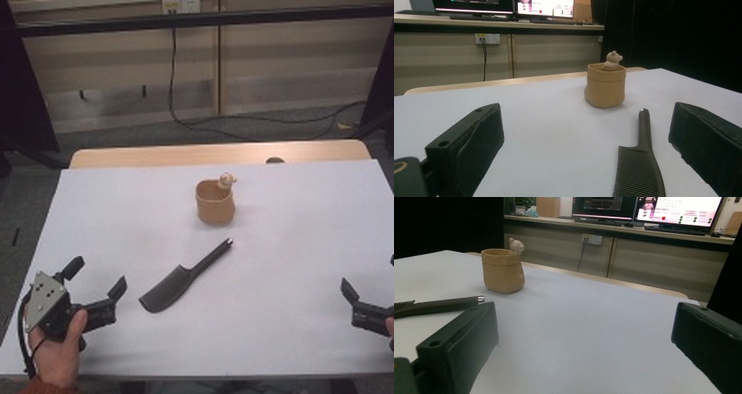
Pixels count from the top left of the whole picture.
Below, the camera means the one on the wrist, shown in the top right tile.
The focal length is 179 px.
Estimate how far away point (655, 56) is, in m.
1.347
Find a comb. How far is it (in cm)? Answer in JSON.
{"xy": [639, 163], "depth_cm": 21.8}
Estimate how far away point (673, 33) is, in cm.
119.8
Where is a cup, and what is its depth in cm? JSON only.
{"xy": [605, 85], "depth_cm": 33.6}
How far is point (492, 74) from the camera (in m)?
1.437
